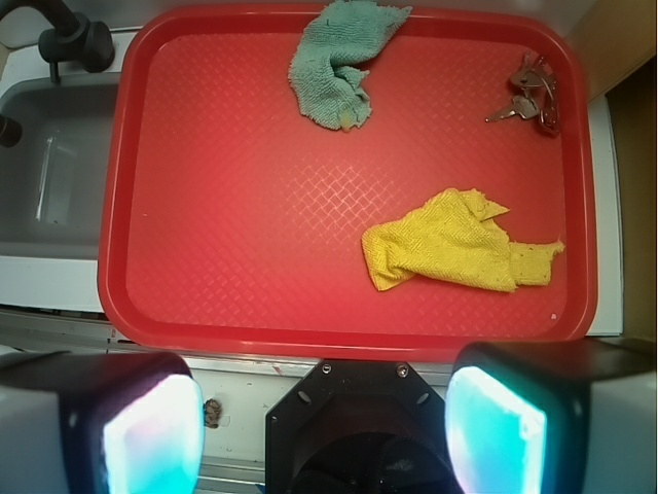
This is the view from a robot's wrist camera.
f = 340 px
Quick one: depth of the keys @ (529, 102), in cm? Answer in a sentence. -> The keys @ (529, 102) is at a depth of 29.9 centimetres.
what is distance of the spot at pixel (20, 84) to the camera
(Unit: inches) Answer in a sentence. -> From the viewpoint of this photo, the spot at pixel (20, 84) is 13.1 inches away.
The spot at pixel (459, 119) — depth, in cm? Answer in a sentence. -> The distance from the camera to the spot at pixel (459, 119) is 30.2 centimetres.
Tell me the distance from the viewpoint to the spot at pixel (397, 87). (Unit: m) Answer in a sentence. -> The camera sees the spot at pixel (397, 87) at a depth of 0.306 metres.
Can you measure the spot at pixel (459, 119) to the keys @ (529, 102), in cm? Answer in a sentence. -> The straight-line distance between the spot at pixel (459, 119) and the keys @ (529, 102) is 7.1 centimetres.
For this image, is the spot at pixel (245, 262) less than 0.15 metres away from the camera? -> No
